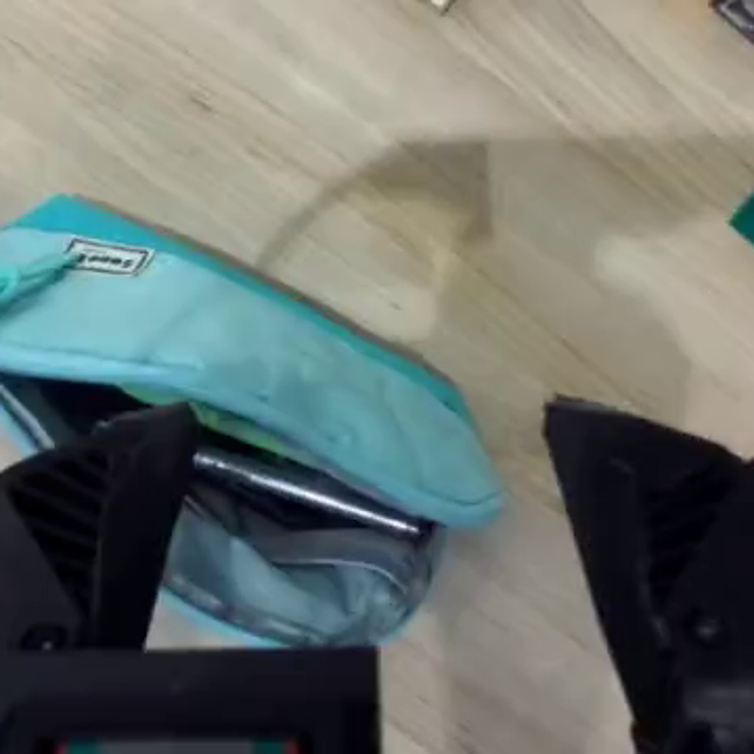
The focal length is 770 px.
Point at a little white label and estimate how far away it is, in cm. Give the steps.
Position in the image: (101, 258)
Opposite edges: (67, 253), (150, 263)
Size in the image = √((150 − 67)² + (263 − 253)²) = 84 px
True size ≈ 3.3 cm
Distance from the camera = focal length × true size / size in the image = 770 × 3.3 / 84 = 30.2 cm
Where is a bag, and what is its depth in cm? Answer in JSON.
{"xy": [97, 323], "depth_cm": 26.7}
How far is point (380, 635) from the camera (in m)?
0.289
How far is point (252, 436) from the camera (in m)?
0.314
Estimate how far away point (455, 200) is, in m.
0.332
